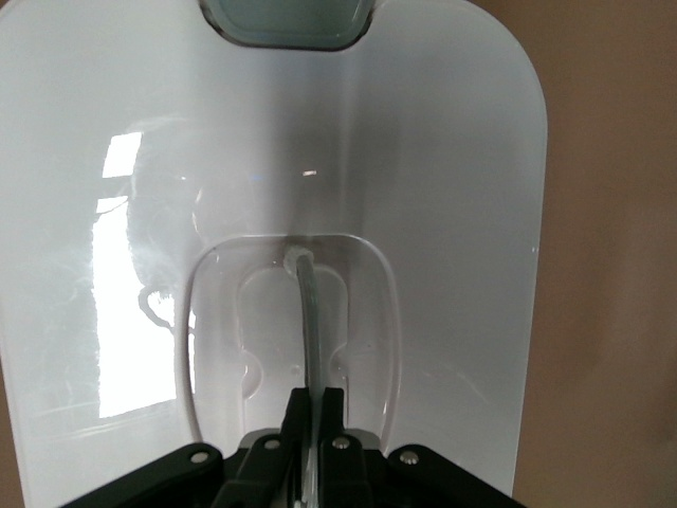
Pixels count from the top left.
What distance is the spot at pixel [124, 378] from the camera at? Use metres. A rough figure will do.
~0.25 metres
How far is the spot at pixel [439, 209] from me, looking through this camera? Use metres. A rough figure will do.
~0.27 metres
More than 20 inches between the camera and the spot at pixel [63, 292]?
no
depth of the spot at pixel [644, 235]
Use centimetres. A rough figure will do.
~39 centimetres
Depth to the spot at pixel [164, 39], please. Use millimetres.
~213 millimetres
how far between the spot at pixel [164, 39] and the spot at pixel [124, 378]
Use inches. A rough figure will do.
~8 inches
